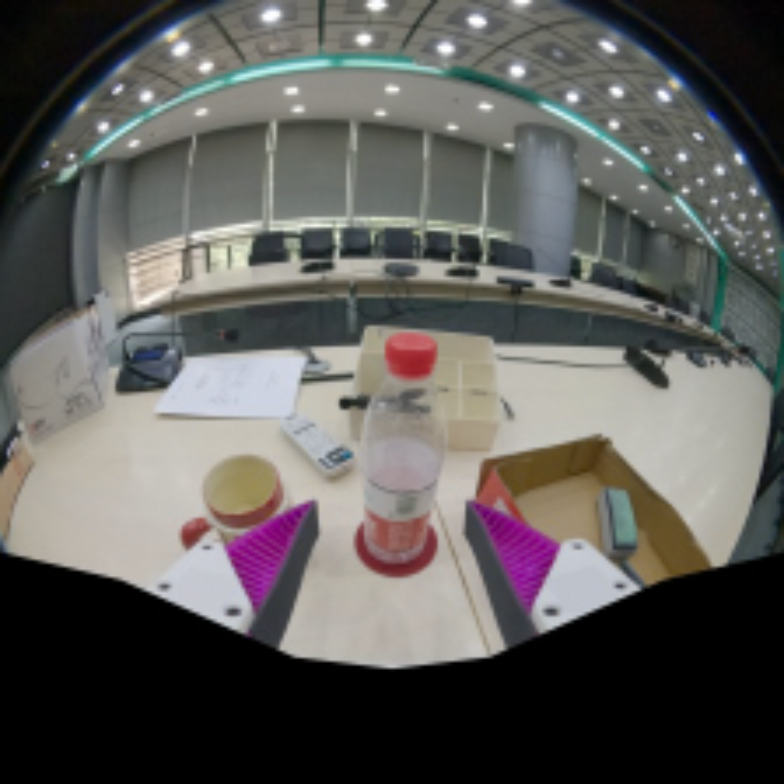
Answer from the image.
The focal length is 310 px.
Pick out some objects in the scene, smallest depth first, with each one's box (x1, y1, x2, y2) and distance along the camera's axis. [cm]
plastic bottle with red cap: [360, 332, 448, 567]; 19.1 cm
red coaster: [354, 525, 438, 578]; 27.8 cm
cardboard box: [476, 438, 710, 584]; 36.6 cm
white remote control: [280, 413, 354, 480]; 39.0 cm
beige compartment organizer box: [350, 326, 500, 452]; 46.7 cm
white paper sheet: [154, 357, 304, 416]; 53.4 cm
black office chair: [588, 262, 620, 290]; 280.4 cm
black office chair: [494, 242, 536, 270]; 295.5 cm
black office chair: [620, 276, 637, 298]; 314.6 cm
black office chair: [248, 231, 290, 266]; 376.9 cm
black office chair: [301, 228, 336, 259]; 408.5 cm
black office chair: [378, 228, 420, 259]; 431.1 cm
black office chair: [340, 228, 374, 259]; 434.7 cm
black office chair: [424, 231, 455, 262]; 460.9 cm
black office chair: [458, 234, 483, 262]; 496.6 cm

